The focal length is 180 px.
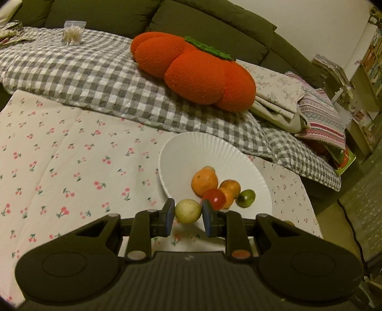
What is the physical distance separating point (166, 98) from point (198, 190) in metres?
0.207

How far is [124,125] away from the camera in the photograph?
32.0 centimetres

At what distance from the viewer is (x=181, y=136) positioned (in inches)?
12.18

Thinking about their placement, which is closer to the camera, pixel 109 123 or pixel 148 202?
pixel 148 202

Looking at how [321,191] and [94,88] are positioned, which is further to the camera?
[321,191]

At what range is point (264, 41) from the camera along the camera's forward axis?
2.291 feet

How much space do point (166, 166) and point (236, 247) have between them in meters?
0.195

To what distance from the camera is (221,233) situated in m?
0.103

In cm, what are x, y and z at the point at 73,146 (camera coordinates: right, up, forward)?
(-18.5, 2.4, 24.0)

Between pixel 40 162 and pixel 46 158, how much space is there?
0.034 ft

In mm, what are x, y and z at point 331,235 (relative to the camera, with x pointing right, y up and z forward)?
(1262, -655, 1092)

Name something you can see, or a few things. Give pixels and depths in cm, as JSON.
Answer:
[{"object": "pale yellow fruit", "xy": [187, 210], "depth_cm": 14.3}]

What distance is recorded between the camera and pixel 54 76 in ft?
0.841

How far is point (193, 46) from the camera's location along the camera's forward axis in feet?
1.178

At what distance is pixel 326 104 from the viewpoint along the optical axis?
609 millimetres

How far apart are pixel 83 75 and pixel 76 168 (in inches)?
8.03

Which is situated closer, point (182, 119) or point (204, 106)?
point (182, 119)

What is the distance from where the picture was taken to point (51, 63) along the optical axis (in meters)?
0.255
